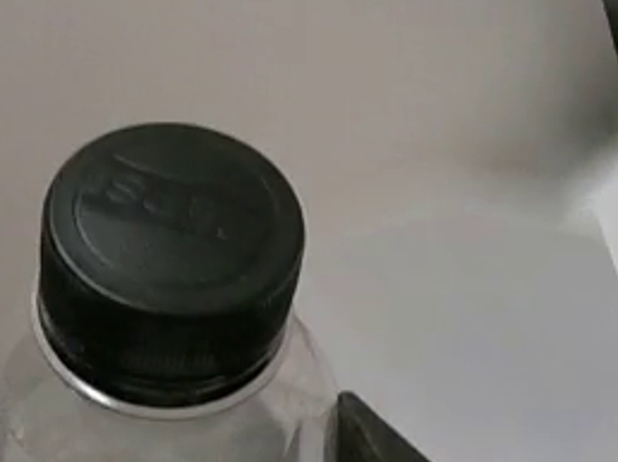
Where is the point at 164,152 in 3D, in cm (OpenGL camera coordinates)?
(-1.8, 1.0, -11.7)

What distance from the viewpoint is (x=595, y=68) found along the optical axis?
0.872m

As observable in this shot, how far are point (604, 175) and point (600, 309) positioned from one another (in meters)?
0.484

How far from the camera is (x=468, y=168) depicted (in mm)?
853

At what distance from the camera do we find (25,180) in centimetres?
65.7

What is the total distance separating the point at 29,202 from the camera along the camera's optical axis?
0.666 meters

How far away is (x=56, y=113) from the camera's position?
2.129ft

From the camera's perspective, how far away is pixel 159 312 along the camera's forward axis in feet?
0.332

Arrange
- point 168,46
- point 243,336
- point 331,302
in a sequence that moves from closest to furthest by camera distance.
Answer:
1. point 243,336
2. point 331,302
3. point 168,46

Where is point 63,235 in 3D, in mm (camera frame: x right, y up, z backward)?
(-28, -1, -105)

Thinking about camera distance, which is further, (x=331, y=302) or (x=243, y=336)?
(x=331, y=302)

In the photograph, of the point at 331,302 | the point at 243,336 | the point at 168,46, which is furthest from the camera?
the point at 168,46

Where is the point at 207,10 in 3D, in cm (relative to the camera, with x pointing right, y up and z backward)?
(-7.3, 15.4, -67.2)

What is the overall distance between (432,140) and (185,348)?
727 millimetres

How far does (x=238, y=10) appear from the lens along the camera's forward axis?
2.243 feet

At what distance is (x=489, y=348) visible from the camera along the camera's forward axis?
0.484 m

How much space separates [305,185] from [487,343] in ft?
1.059

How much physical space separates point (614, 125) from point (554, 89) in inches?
3.63

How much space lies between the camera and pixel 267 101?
2.384ft
